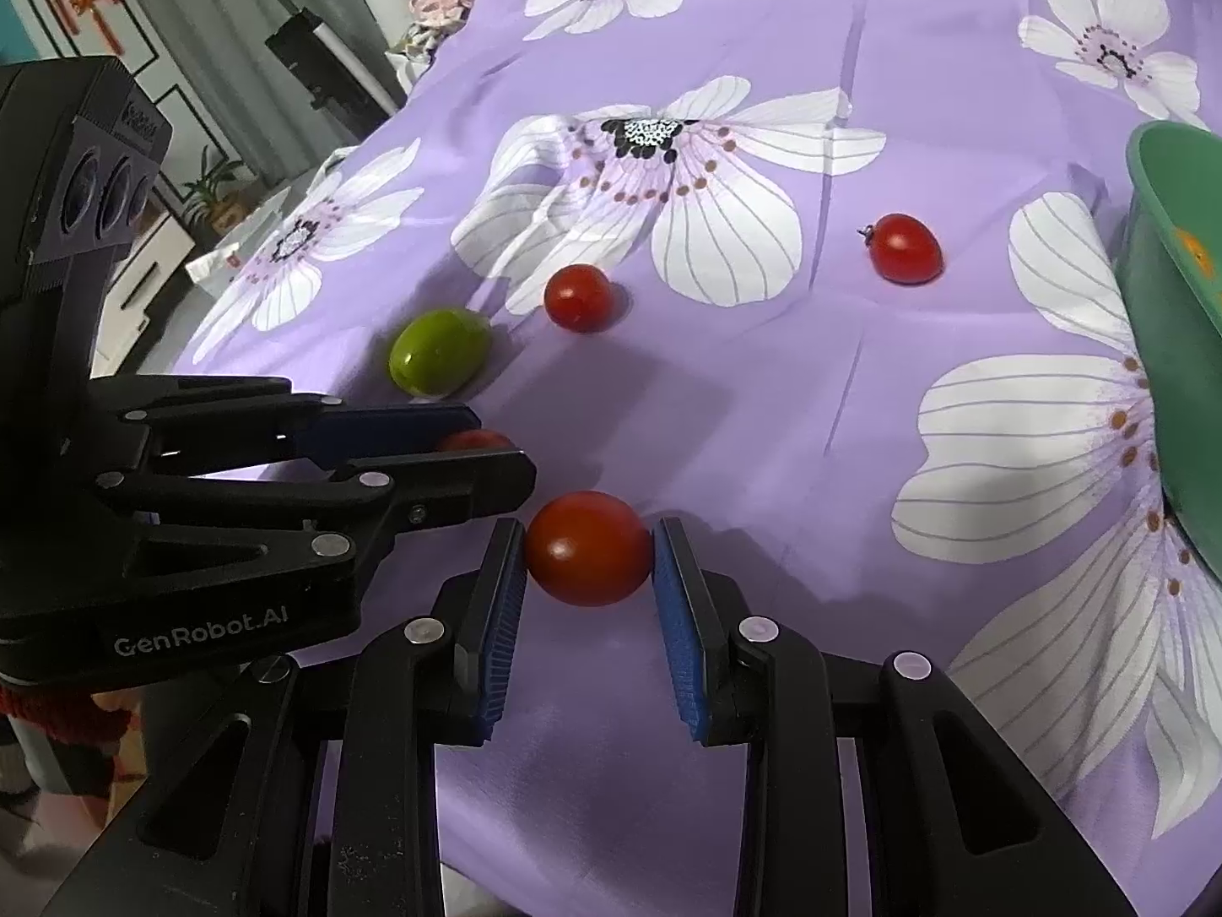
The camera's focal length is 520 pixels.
If the green fruit at (439,350) stays put, which way does the purple flowered cloth at (720,57) go to reach it, right or left?

Left.

To get to the purple flowered cloth at (720,57), what vertical direction in the photo does the dark red tomato at (589,549) need to move in?

Up.

To get the green fruit at (439,350) onto the purple flowered cloth at (720,57), is the required image direction down or up?

Up.

With the gripper fingers opening to 10 centimeters, is the green fruit at (439,350) narrow enough to fit between them?

Yes.

